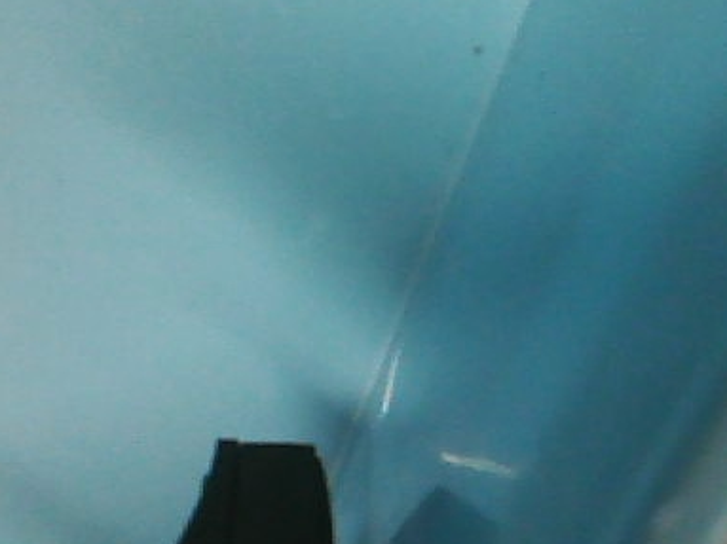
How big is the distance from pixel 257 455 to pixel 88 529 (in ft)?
0.220

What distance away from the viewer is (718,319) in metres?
0.062

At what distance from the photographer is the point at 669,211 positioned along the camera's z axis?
0.073 m

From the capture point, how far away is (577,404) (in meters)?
0.073

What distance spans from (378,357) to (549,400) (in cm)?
6.9

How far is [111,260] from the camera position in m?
0.145

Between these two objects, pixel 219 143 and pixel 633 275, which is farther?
pixel 219 143

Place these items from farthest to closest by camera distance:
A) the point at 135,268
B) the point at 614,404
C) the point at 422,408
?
1. the point at 135,268
2. the point at 422,408
3. the point at 614,404

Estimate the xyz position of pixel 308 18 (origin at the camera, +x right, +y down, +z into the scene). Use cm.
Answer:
(-0.8, -3.6, 13.2)

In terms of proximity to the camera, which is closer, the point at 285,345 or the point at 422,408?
the point at 422,408

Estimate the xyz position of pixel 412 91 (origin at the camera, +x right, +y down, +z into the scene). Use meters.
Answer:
(0.007, -0.026, 0.135)

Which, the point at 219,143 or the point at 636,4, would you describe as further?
the point at 219,143

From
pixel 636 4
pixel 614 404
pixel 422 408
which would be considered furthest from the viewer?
pixel 422 408

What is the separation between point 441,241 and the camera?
138mm

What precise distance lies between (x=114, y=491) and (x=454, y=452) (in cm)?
8.1

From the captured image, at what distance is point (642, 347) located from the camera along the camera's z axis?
2.66 inches

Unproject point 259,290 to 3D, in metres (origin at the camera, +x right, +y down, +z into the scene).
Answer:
(-0.016, 0.003, 0.146)

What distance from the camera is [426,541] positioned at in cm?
9.4

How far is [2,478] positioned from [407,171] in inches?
3.34

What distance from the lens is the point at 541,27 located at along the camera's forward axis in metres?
0.120

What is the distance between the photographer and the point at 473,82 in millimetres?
134

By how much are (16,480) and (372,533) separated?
0.073m
